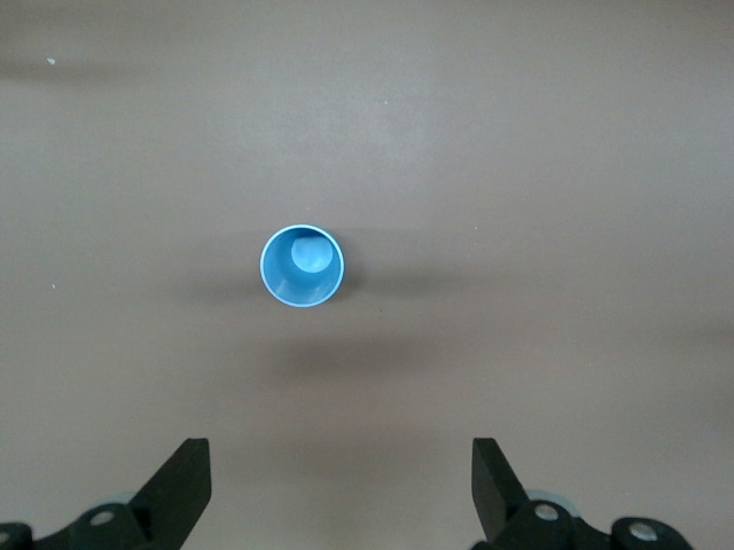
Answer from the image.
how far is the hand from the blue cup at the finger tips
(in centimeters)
37.2 cm

